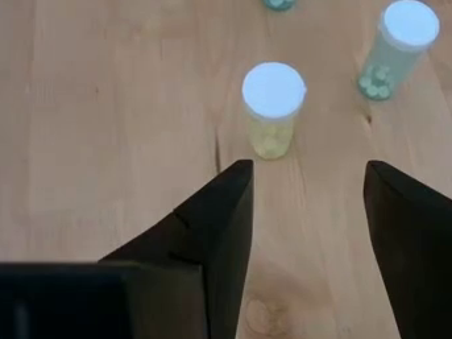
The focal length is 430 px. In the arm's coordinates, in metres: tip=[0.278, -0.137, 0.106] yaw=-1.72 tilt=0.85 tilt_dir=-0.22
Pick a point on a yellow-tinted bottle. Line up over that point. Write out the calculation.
Yellow-tinted bottle: pixel (276, 108)
Going straight down, the gripper lands at: (272, 263)
Gap right in the image ~ -0.003 m
Gap up in the image ~ 0.053 m
Image right, in the arm's axes = (cos(yaw), sin(yaw)) = (cos(-1.72), sin(-1.72)) = (-0.149, -0.989)
Image up, in the arm's axes = (-sin(yaw), cos(yaw)) = (0.989, -0.149)
Move = gap right * image right + gap up * image up = -0.003 * (-0.149, -0.989) + 0.053 * (0.989, -0.149) = (0.053, -0.005) m
Target = tip + move = (0.278, -0.137) + (0.053, -0.005) = (0.331, -0.142) m
Length of the move = sqrt(0.053**2 + (-0.005)**2) = 0.053 m
Lined up already (within 0.02 m)? 0.053 >= 0.02, so no
